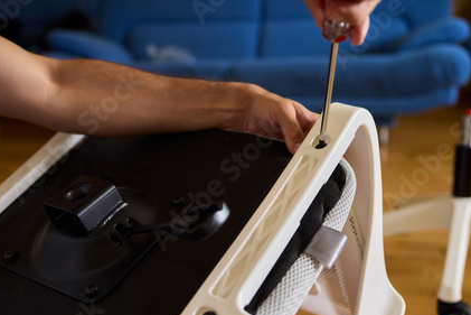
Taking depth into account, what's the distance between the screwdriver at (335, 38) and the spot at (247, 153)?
12.5 inches.
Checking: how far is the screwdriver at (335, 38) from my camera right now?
35.3 inches.
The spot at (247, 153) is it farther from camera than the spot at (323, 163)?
Yes.
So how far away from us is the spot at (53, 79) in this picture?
50.8 inches.
